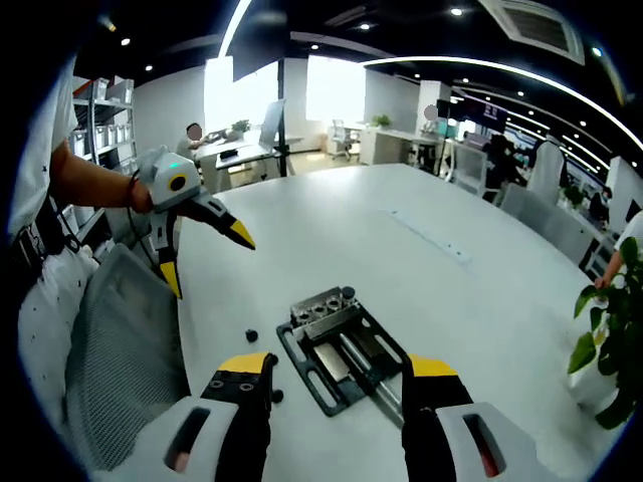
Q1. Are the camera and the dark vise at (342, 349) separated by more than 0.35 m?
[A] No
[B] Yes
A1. [A] No

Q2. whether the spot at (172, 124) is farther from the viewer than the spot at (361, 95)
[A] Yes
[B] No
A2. [B] No

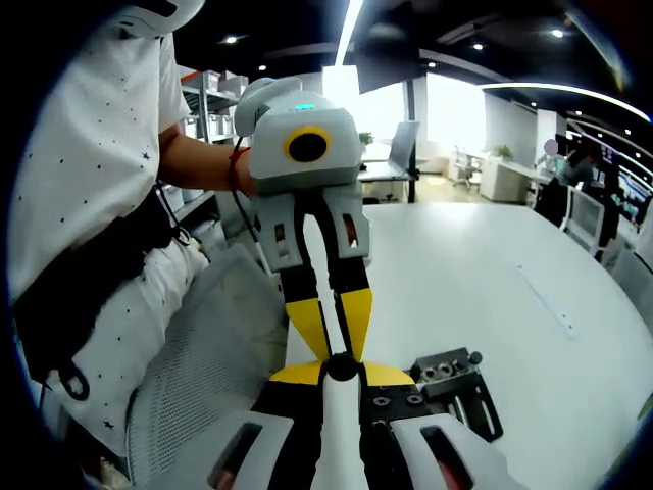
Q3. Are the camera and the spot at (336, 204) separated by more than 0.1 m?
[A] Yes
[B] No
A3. [A] Yes

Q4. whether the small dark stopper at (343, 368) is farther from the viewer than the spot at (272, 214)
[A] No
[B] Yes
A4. [A] No

